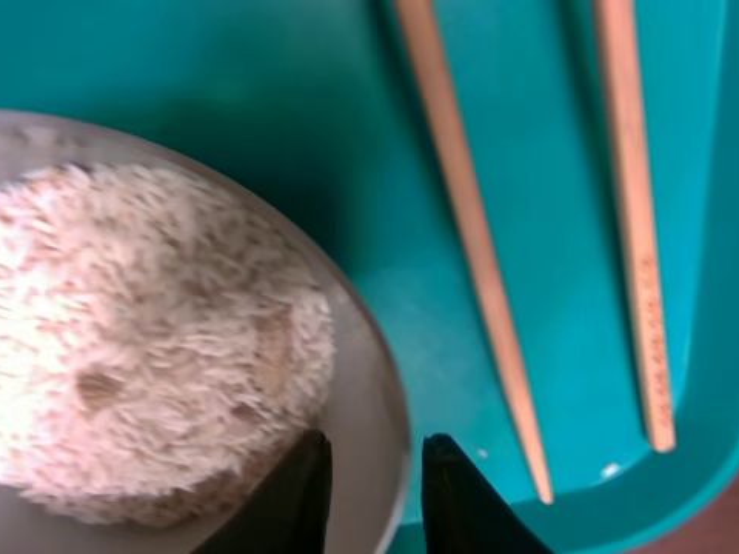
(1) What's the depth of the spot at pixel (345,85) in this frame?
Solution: 11.2 centimeters
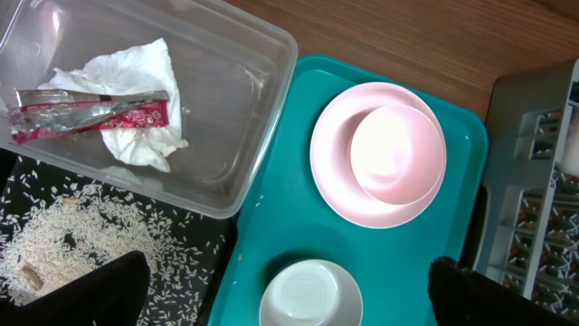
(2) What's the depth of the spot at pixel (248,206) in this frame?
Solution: 36.6 centimeters
